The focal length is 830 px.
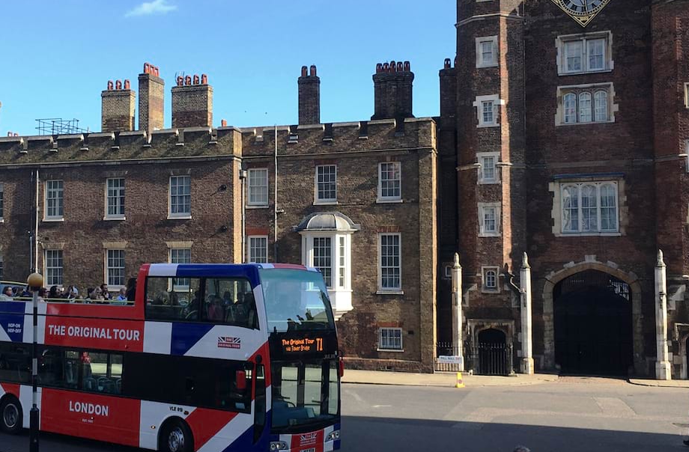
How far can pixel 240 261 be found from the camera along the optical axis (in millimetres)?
37236

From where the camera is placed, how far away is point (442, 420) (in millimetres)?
22671

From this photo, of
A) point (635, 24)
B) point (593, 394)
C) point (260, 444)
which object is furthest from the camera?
point (635, 24)

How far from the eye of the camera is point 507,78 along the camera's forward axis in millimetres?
34872

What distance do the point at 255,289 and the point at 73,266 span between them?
84.9ft

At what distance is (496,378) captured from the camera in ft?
109

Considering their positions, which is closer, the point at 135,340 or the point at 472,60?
the point at 135,340

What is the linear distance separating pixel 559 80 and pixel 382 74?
820 cm

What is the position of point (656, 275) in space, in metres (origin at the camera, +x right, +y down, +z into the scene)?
(12.21, 1.94, 32.70)

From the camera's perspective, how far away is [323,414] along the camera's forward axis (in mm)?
16312

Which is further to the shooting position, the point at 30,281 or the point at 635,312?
the point at 635,312

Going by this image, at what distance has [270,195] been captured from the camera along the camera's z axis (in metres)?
36.9

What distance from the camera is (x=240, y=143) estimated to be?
37343mm

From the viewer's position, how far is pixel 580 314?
116 feet

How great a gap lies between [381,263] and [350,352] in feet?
13.3

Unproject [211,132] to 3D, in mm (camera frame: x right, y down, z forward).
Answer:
(-5964, -4216, 36999)

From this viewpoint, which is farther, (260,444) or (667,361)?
(667,361)

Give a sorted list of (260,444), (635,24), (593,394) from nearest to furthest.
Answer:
(260,444) < (593,394) < (635,24)

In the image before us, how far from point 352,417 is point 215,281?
338 inches

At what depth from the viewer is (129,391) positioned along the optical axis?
1762 cm

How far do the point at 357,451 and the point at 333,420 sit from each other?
1.88 m

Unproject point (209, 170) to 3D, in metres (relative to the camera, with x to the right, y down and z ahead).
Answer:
(-6.07, -2.51, 37.09)

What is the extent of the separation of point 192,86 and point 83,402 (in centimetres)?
2328
